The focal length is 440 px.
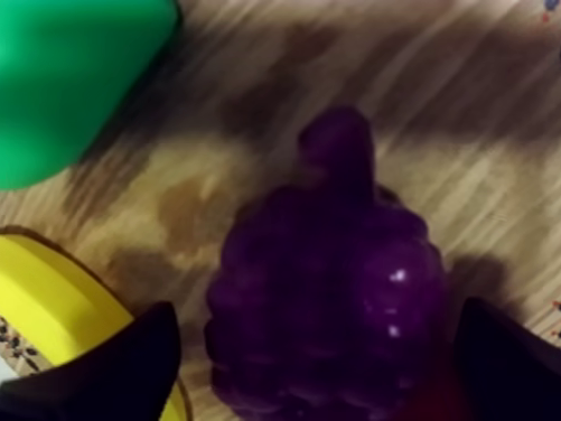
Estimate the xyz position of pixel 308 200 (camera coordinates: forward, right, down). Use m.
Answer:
(0.108, 0.007, -0.002)

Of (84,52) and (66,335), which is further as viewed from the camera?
(66,335)

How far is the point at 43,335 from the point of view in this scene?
14.9cm

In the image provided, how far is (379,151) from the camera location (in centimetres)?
13.6

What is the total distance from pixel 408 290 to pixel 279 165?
64mm

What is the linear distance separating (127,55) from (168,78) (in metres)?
0.030

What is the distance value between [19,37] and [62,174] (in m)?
0.082

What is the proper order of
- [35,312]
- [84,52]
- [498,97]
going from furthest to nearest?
[35,312] > [498,97] > [84,52]

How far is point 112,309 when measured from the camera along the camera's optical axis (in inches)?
6.55

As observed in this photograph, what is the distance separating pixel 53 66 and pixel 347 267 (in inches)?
3.37

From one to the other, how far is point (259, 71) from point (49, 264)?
11.1 cm

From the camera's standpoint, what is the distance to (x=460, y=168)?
13.3 cm

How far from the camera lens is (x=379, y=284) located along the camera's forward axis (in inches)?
3.78

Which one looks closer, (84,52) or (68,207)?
(84,52)

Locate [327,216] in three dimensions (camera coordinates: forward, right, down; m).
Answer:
(0.103, 0.011, 0.001)

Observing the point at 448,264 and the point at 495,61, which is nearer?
the point at 495,61

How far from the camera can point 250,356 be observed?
11.1cm

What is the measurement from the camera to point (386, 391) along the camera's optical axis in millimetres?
103

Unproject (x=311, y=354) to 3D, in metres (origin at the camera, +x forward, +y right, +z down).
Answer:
(0.103, 0.007, 0.035)

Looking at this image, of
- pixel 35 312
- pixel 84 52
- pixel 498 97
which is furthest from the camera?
pixel 35 312

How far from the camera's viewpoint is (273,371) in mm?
108

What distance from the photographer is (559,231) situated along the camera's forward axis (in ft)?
0.429
